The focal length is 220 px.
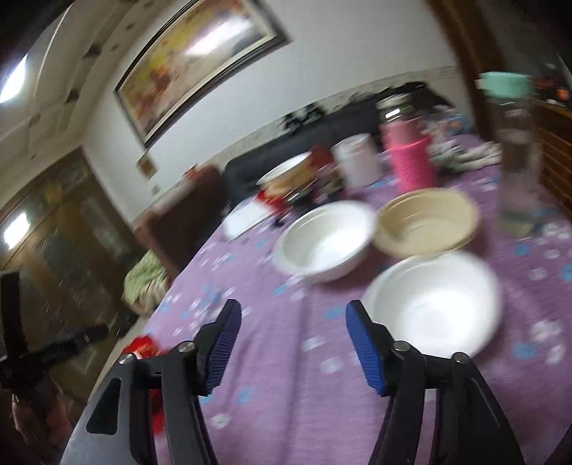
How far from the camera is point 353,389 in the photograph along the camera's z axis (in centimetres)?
17.3

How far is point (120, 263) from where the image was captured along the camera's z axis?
2.587 metres

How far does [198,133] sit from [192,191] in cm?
66.4

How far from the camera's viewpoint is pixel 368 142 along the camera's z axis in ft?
1.427

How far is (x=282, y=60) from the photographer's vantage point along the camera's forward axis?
123.4 centimetres

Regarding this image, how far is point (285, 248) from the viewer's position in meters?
0.346

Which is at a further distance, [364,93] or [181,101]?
[181,101]

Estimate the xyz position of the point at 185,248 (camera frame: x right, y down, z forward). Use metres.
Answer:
(-0.780, 0.023, 1.485)

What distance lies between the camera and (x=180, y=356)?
0.215 ft

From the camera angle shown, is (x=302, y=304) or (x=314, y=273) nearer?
(x=314, y=273)

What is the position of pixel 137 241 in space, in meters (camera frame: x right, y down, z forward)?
(-2.503, -0.053, 2.926)

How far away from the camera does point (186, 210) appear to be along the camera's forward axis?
4.999 ft

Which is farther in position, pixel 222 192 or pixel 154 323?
pixel 222 192

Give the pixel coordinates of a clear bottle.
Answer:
(517, 154)

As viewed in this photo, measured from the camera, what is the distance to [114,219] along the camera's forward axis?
102.07 inches

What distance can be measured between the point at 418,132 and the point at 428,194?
0.350ft

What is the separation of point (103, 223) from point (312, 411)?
3658 mm

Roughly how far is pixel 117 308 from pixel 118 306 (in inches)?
1.42
